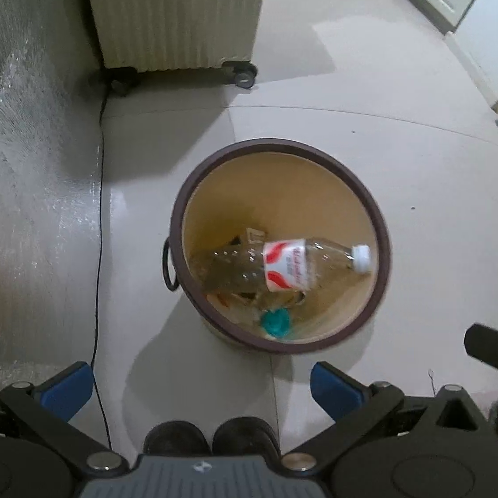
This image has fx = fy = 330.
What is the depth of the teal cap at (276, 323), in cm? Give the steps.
Real size ≈ 4.7 cm
Edge pixels: (261, 327), (290, 321)
Size in the image = √((290 - 261)² + (327 - 321)²) = 30 px
Distance = focal length · real size / size in the image = 330 · 4.7 / 30 = 51.7 cm
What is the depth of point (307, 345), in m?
0.304
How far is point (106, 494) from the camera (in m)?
0.050
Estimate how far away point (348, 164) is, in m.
0.655
